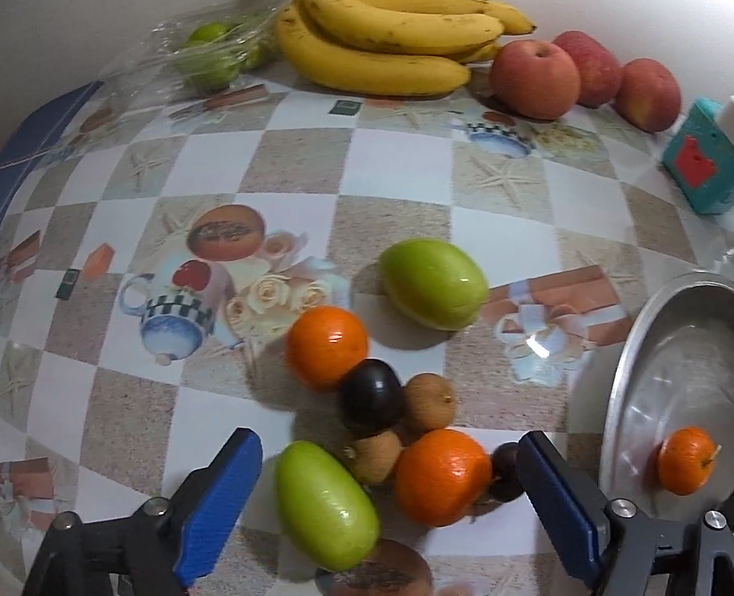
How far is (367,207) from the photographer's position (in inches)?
8.26

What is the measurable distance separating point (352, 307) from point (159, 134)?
0.800 ft

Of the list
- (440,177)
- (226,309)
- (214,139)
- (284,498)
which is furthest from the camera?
(214,139)

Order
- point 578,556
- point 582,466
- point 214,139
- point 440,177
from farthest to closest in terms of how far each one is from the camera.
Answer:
point 214,139
point 440,177
point 582,466
point 578,556

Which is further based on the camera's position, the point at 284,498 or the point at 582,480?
the point at 284,498

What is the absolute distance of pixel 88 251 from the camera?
21.2 cm

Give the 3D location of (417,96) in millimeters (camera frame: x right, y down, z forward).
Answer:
(38, -166, 262)

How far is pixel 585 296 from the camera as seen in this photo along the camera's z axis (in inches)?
7.24

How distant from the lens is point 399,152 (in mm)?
228

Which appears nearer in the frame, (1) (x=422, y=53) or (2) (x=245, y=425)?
(2) (x=245, y=425)

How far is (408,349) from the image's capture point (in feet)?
0.576

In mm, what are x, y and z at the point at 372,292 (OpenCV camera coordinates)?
(3, -3, 188)

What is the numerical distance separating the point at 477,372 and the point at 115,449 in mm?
204

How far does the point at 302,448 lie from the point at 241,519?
0.057 meters

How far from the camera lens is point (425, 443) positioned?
0.128m

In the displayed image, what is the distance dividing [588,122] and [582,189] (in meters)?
0.107

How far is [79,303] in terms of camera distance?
0.639ft

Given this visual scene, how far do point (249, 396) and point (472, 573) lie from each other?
0.140m

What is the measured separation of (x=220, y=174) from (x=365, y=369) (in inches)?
7.04

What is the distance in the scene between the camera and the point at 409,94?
9.94 inches

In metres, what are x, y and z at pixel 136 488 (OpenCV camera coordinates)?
(-0.127, 0.098, 0.146)

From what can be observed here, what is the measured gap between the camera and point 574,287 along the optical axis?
18.6cm
